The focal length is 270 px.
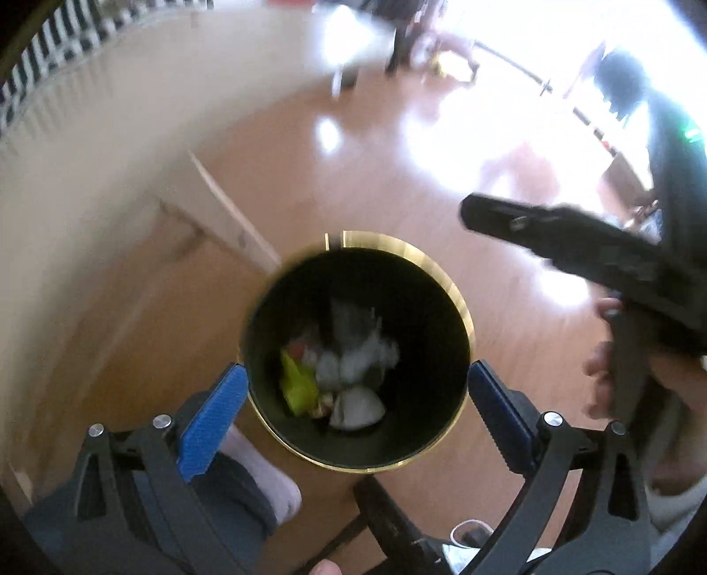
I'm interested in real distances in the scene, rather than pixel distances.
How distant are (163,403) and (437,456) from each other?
1.109 feet

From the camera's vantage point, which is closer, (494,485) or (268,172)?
(494,485)

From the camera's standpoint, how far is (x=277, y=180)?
419 millimetres

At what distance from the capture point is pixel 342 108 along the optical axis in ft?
1.792

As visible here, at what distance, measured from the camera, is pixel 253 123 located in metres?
0.477

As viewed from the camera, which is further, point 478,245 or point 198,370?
point 478,245

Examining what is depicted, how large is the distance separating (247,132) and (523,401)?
1.959 feet

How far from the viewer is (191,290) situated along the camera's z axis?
318mm

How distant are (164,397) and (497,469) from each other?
0.432 m

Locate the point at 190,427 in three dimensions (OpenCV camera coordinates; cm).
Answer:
(-5.0, 4.2, 6.3)

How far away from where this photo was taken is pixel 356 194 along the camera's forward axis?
0.428m

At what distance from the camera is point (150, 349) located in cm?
27.8

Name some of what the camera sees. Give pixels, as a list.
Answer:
- bottom among crumpled white trash (358, 405)
- yellow-green popcorn bag (297, 386)

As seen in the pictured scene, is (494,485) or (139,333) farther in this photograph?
(139,333)

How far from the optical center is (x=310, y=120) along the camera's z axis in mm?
505

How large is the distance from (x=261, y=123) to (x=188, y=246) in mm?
324

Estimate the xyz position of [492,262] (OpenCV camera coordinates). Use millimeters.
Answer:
(215, -38, 386)

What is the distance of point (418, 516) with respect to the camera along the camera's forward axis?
223mm
